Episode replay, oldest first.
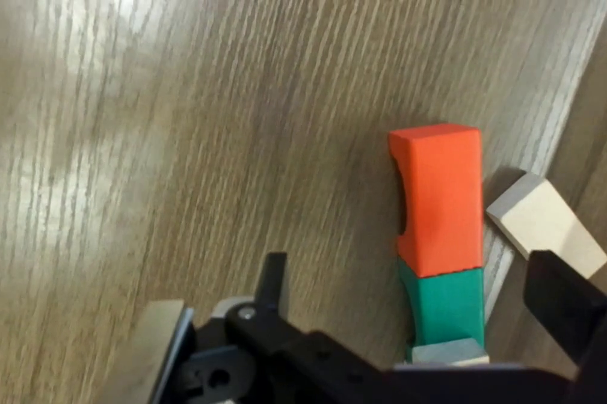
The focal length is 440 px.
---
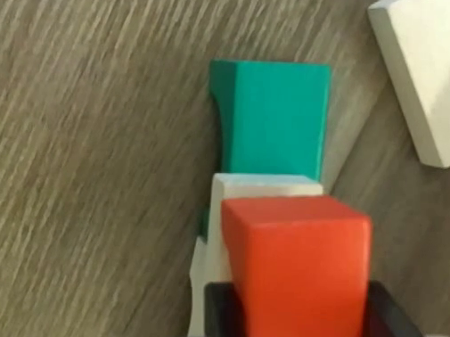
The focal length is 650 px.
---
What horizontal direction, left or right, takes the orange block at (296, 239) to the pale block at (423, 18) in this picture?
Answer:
Right.
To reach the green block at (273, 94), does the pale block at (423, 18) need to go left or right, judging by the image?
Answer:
Left.
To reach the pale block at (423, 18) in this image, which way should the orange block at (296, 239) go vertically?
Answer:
Up.
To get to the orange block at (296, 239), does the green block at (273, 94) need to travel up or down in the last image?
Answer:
Down.
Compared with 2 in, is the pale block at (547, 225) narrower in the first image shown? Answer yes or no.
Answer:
Yes.
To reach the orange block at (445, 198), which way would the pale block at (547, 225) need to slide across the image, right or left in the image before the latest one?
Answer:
Left.
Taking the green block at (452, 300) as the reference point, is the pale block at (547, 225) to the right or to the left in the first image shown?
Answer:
Right.
